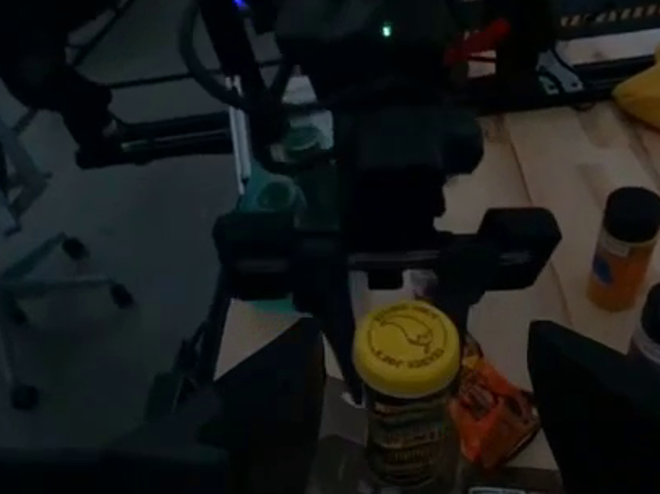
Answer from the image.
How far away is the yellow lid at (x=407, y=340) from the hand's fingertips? 13.4 cm.
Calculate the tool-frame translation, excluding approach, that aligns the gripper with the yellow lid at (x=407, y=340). Left: 0.1 cm, down: 6.7 cm.
